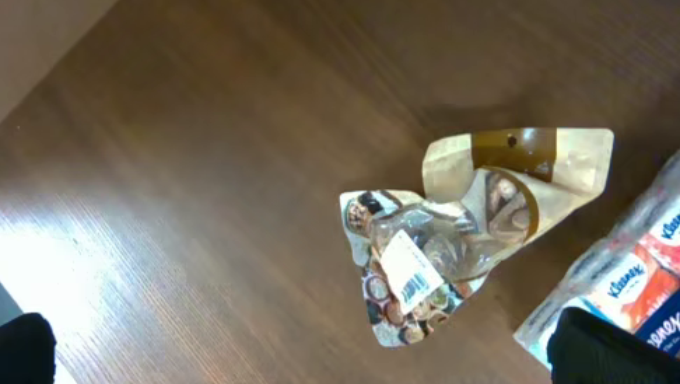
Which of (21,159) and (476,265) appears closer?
(476,265)

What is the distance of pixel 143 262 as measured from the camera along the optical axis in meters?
0.426

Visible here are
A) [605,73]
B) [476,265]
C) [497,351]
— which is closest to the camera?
[476,265]

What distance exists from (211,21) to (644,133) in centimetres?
41.7

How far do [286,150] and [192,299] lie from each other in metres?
0.162

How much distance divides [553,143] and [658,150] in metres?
0.108

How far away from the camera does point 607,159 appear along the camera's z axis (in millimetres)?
321

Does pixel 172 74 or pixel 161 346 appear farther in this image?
pixel 172 74

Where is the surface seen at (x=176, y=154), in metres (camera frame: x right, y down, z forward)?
(-0.160, -0.037, 0.439)

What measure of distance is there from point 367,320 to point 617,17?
352mm

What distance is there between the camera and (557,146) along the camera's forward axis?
0.356m

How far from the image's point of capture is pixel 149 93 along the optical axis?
454 mm

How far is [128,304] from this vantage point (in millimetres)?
422

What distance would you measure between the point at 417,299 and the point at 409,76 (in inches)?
8.20

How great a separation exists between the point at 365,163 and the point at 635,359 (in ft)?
1.135

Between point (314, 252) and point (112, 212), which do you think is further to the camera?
point (112, 212)

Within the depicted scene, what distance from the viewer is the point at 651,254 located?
323 millimetres

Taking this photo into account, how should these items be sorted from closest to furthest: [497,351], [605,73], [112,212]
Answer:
1. [497,351]
2. [605,73]
3. [112,212]

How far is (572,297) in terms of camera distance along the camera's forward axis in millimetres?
337

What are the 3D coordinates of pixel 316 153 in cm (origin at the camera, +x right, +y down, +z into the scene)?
(-2.2, -3.6, 42.3)

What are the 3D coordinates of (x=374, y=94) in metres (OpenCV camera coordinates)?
(0.032, -0.091, 0.426)

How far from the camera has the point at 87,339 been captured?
42.1 centimetres

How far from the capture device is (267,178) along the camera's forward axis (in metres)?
0.425
